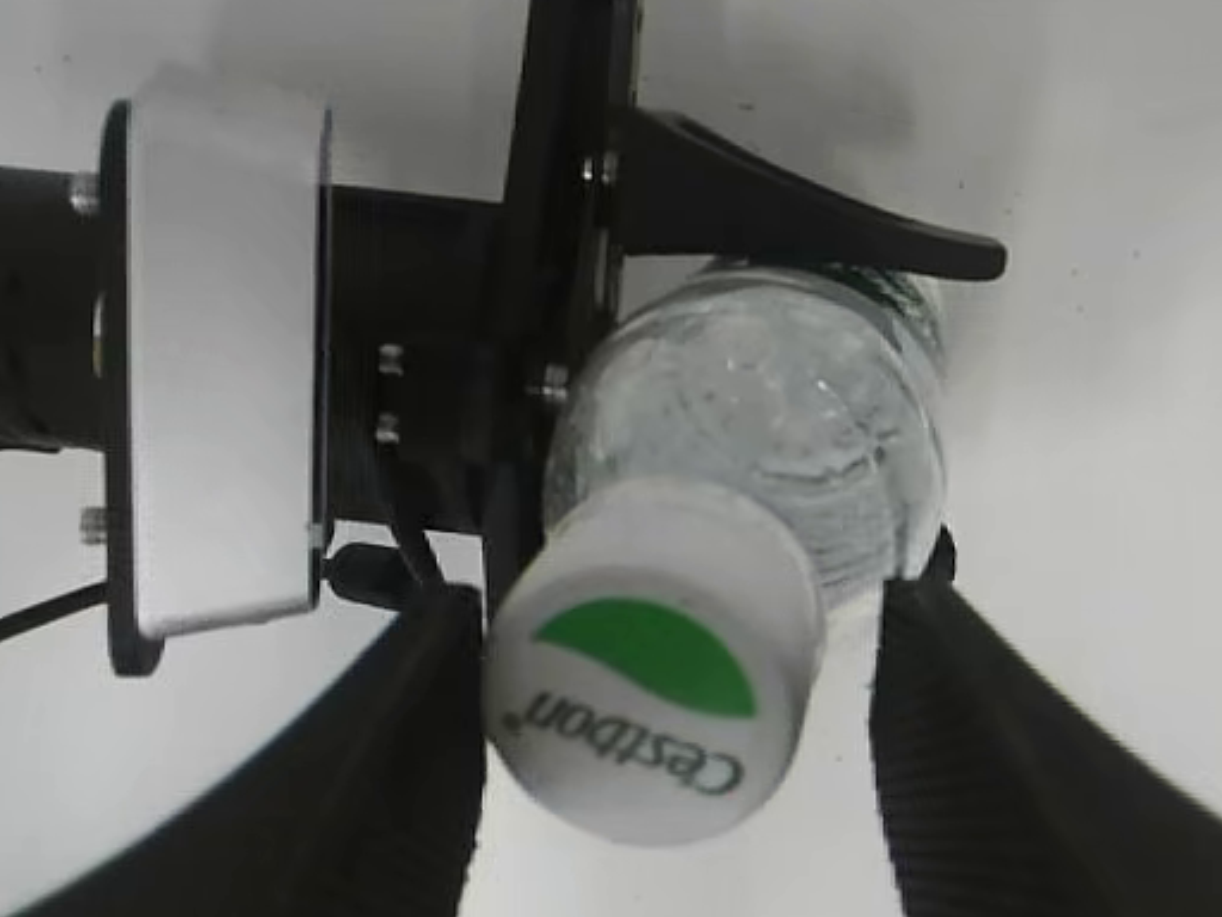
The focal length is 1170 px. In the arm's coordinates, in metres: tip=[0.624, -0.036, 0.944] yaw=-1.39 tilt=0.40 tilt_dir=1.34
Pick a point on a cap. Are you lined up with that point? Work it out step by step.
Cap: pixel (647, 696)
Going straight down, the gripper lands at: (684, 667)
Gap right in the image ≈ 0.004 m
Gap up in the image ≈ 0.008 m (as if seen from straight overhead; perspective puts the point's pixel below the landing spot)
Image right, in the arm's axes = (cos(yaw), sin(yaw)) = (cos(-1.39), sin(-1.39)) = (0.180, -0.984)
Image up, in the arm's axes = (-sin(yaw), cos(yaw)) = (0.984, 0.180)
Move = gap right × image right + gap up × image up = 0.004 × (0.180, -0.984) + 0.008 × (0.984, 0.180) = (0.009, -0.002) m
New position = tip + move = (0.624, -0.036) + (0.009, -0.002) = (0.633, -0.038) m
Length of the move = √(0.009² + (-0.002)²) = 0.009 m
Lined up (within 0.02 m)? 0.009 < 0.02, so yes
